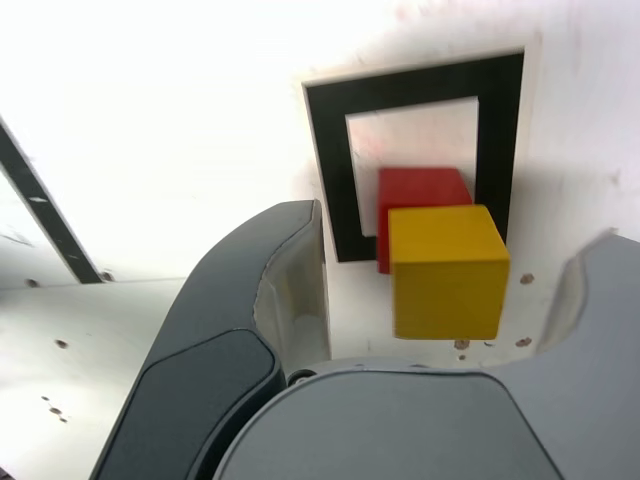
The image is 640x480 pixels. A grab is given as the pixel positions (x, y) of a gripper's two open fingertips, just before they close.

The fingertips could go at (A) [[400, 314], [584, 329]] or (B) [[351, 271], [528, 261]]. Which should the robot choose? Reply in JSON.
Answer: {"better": "B", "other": "slips"}

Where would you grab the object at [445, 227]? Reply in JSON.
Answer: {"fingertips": [[362, 255], [513, 253]]}

